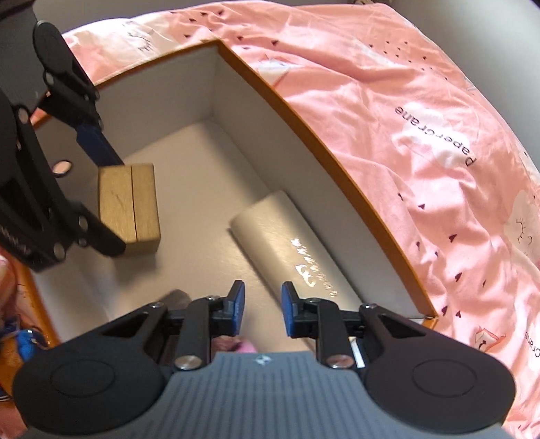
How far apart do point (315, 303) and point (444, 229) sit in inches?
11.56

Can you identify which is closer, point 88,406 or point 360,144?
point 88,406

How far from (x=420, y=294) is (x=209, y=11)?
1.889 feet

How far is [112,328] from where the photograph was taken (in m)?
0.064

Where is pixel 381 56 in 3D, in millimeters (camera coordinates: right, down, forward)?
(262, -383, 478)

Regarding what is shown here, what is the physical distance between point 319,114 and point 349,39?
1.115 feet

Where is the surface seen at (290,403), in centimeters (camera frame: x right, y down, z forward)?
(0.4, 3.4, 4.0)

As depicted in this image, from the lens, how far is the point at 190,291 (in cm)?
21.7

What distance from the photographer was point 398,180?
28.8 cm

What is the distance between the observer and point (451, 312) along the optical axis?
239mm

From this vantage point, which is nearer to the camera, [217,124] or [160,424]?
[160,424]

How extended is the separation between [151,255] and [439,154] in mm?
453

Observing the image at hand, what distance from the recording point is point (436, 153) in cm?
37.0

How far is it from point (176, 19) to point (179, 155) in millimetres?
297

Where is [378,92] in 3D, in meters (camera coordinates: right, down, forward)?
(0.207, -0.243, 0.419)

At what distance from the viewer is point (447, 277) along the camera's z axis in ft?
0.848

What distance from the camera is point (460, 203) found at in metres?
0.308

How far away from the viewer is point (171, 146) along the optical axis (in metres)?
0.264

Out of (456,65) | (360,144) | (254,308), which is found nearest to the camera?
(254,308)

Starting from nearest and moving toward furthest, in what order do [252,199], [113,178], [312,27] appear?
[113,178] → [252,199] → [312,27]

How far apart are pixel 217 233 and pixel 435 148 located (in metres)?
0.390

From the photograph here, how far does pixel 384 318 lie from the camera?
80 millimetres

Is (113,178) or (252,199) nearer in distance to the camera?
(113,178)
